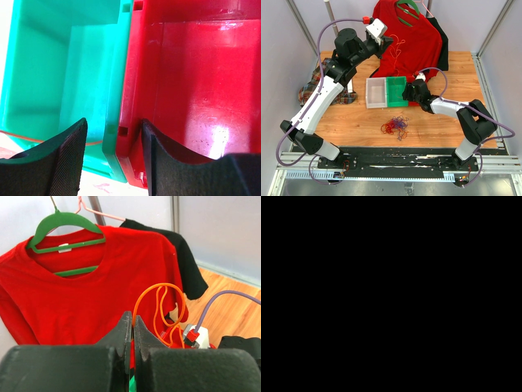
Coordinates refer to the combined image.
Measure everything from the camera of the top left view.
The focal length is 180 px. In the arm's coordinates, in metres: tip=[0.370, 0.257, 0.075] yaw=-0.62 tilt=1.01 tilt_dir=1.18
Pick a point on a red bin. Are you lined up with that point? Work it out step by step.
Red bin: at (214, 83)
Where the gripper would land if lowered vertically: (114, 123)
Gap right in the picture ~ 0.083 m
Gap up in the picture ~ 0.037 m
Picture right, in the arm's axes = (cos(yaw), sin(yaw)) = (cos(-0.62), sin(-0.62)) = (0.814, -0.581)
Picture up, in the arm's axes = (-sin(yaw), cos(yaw)) = (0.581, 0.814)
Move = gap right * picture right + gap up * picture up = 0.083 * (0.814, -0.581) + 0.037 * (0.581, 0.814) = (0.089, -0.018) m
Target = tip + move = (0.370, 0.257) + (0.089, -0.018) = (0.459, 0.239) m
Length of the move = sqrt(0.089**2 + (-0.018)**2) = 0.091 m
Lined up (within 0.02 m)? 0.091 >= 0.02, so no
